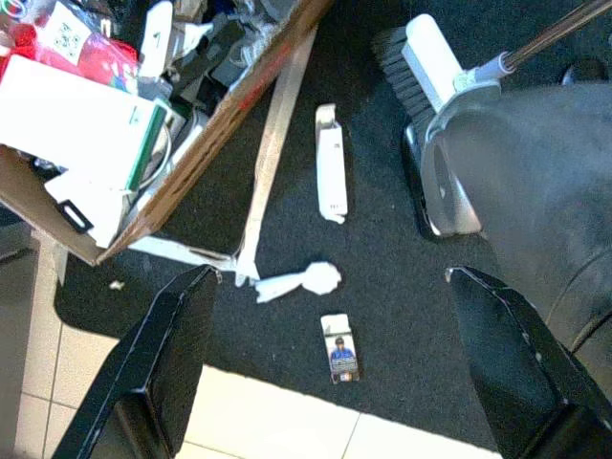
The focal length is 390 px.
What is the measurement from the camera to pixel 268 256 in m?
0.639

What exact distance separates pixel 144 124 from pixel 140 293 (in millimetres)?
335

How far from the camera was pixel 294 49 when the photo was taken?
0.530m

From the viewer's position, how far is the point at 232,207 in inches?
24.43

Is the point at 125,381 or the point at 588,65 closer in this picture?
the point at 125,381

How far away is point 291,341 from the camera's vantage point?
671 mm

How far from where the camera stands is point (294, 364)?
0.682 metres

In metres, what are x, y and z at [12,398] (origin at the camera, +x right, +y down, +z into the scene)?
(-0.577, 0.338, 0.729)

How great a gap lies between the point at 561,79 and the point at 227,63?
481mm

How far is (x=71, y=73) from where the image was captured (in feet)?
1.537

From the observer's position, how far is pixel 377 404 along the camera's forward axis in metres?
0.691

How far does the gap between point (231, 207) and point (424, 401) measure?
48.5cm

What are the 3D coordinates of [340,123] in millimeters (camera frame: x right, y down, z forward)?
(45, -152, 585)

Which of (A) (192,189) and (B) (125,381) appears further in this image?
(A) (192,189)

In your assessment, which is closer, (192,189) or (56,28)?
(56,28)

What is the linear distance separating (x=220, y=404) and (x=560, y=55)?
0.805 metres

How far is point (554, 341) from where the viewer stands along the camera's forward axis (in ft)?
0.239
